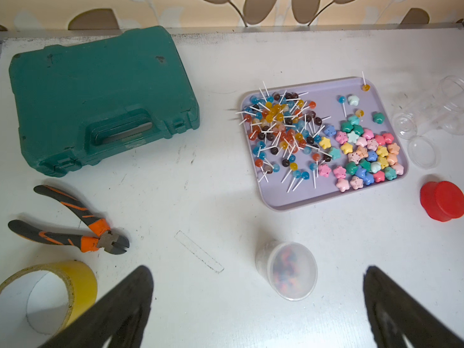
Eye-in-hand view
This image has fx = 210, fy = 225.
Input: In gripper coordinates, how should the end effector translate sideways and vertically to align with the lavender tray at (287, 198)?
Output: right by 5.1 cm and down by 14.1 cm
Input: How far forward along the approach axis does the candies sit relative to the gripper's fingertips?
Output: 31.1 cm
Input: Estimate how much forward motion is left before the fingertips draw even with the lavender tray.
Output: 24.0 cm
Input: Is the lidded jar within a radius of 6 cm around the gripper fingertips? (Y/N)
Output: N
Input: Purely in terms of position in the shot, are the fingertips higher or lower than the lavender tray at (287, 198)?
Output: lower
